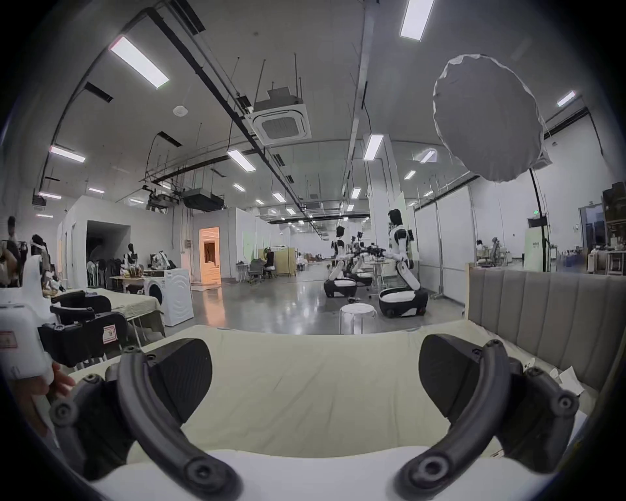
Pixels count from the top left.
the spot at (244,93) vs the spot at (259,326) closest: The spot at (259,326).
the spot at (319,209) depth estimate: 30.4 feet.
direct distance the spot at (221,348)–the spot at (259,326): 5.9 feet.
